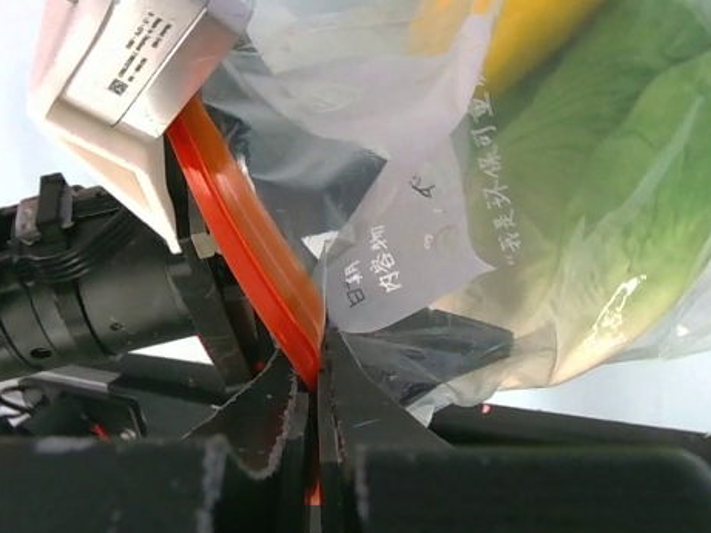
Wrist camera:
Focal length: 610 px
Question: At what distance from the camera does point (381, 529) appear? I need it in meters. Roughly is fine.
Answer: It's about 0.03 m away.

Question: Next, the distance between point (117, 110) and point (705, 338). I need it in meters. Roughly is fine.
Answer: They're about 0.29 m apart.

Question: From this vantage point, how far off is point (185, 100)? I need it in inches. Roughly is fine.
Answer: 5 in from the camera.

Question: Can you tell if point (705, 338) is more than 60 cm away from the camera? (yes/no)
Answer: no

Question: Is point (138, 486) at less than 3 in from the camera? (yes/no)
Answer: yes

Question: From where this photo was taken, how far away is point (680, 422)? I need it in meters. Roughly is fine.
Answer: That's 0.34 m.

